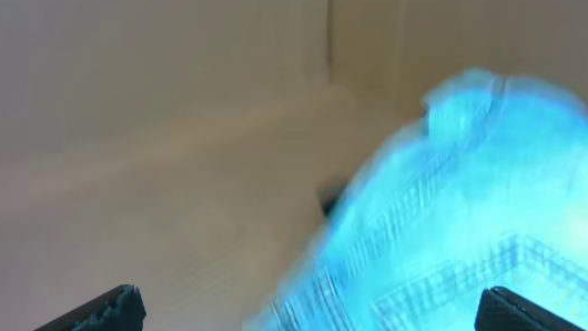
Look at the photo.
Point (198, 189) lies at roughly 473 millimetres from the camera.
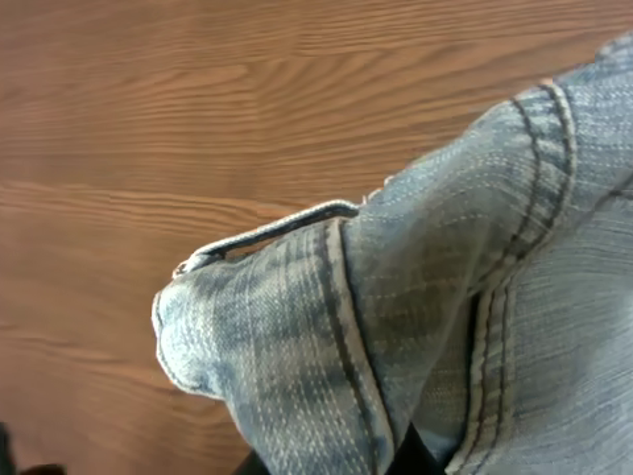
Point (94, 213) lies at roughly 464 millimetres from the camera.
